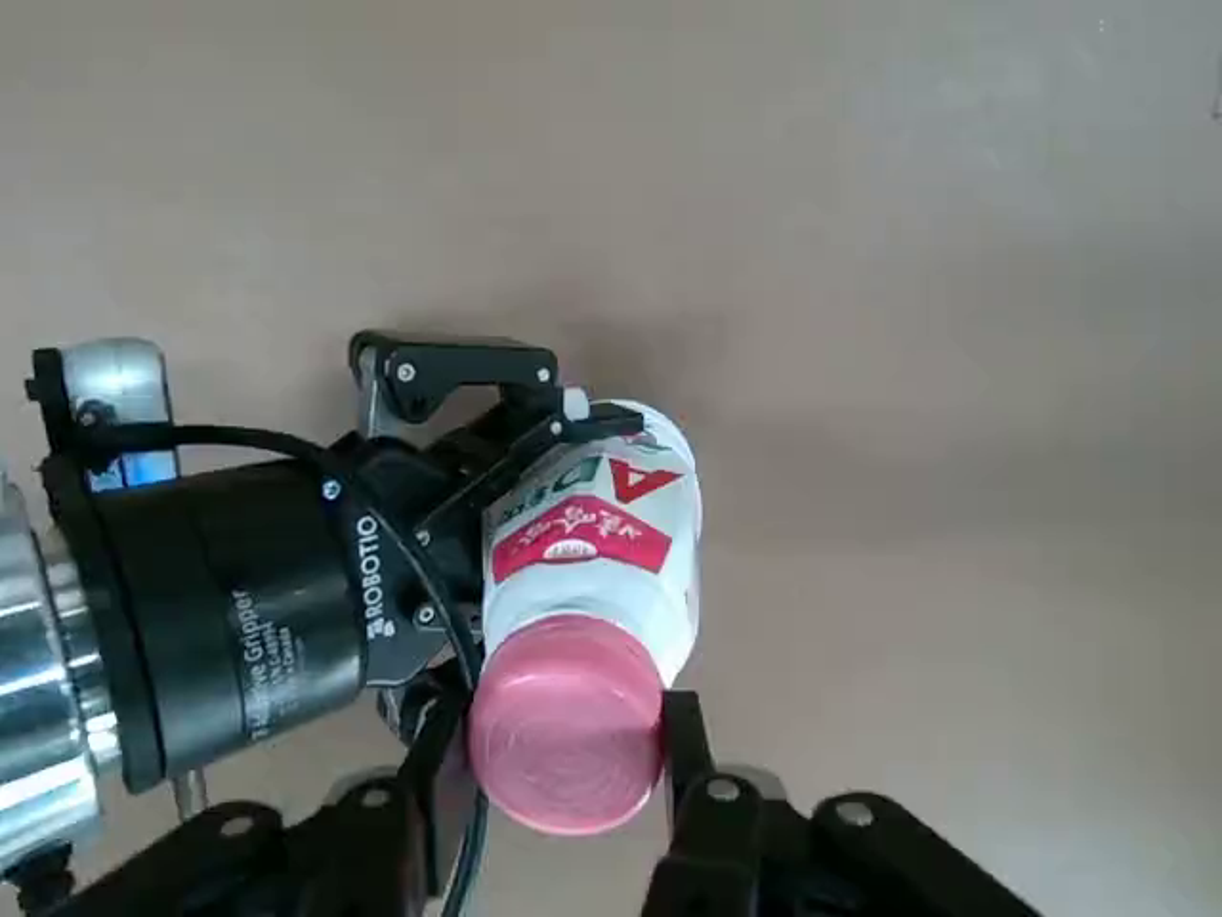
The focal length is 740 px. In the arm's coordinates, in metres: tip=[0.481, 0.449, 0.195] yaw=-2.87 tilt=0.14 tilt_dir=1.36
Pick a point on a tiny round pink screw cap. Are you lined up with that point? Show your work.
Tiny round pink screw cap: pixel (562, 721)
Going straight down, the gripper lands at: (573, 720)
Offset right in the image ≈ 0.000 m
Offset up in the image ≈ 0.007 m
Image right, in the arm's axes = (cos(yaw), sin(yaw)) = (cos(-2.87), sin(-2.87)) = (-0.963, -0.268)
Image up, in the arm's axes = (-sin(yaw), cos(yaw)) = (0.268, -0.963)
Move = offset right × image right + offset up × image up = 0.000 × (-0.963, -0.268) + 0.007 × (0.268, -0.963) = (0.002, -0.007) m
Target = tip + move = (0.481, 0.449) + (0.002, -0.007) = (0.483, 0.442) m
Distance to move = √(0.002² + (-0.007)²) = 0.007 m
Lined up (within 0.02 m)? 0.007 < 0.02, so yes
